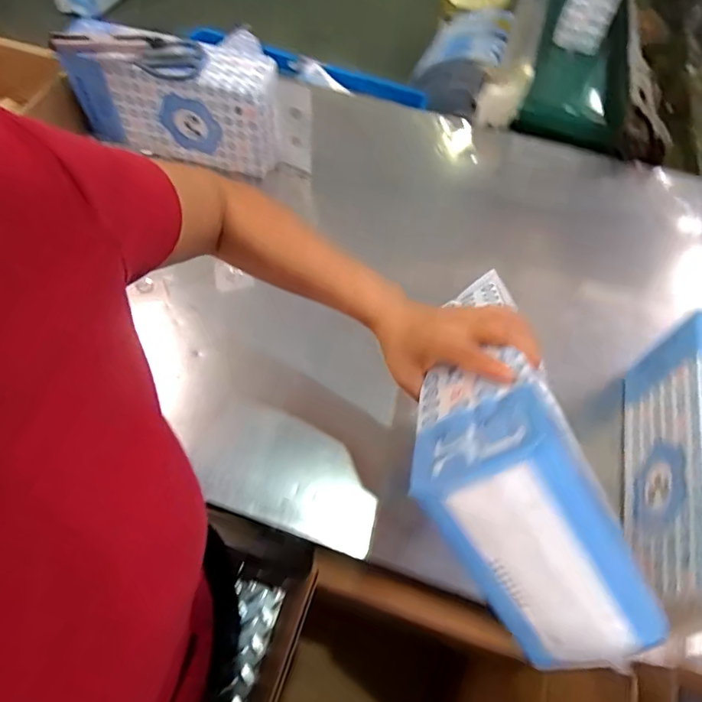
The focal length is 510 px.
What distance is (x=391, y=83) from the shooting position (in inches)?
63.11

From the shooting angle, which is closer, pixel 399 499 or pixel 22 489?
pixel 22 489

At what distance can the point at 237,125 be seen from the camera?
79.2 cm

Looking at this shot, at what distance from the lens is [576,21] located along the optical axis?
1.112 metres

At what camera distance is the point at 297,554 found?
0.876 m

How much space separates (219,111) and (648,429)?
0.736 m

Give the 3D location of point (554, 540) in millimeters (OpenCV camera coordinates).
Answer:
(110, 103, 279)

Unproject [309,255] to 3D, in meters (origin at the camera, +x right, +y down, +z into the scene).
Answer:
(-0.037, -0.085, 0.456)

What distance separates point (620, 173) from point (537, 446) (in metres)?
0.905

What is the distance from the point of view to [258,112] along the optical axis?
76.3 centimetres

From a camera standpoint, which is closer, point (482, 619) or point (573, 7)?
point (482, 619)

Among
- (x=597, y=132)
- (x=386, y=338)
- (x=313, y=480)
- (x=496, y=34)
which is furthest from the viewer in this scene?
(x=496, y=34)

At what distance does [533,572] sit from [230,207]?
36.5cm

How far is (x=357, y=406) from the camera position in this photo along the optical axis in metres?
0.678

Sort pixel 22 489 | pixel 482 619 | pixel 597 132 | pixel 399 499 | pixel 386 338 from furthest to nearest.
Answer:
1. pixel 597 132
2. pixel 399 499
3. pixel 482 619
4. pixel 386 338
5. pixel 22 489

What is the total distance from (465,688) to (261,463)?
0.350 metres

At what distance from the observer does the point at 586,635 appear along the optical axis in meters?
0.302

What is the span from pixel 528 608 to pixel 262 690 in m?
0.643

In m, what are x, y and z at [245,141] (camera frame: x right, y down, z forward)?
(-0.167, -0.333, 0.819)

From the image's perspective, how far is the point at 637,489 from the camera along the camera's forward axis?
59.8 centimetres

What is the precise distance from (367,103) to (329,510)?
2.760 feet

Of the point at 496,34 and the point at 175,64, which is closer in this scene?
the point at 175,64

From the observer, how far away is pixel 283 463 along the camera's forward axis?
642 mm
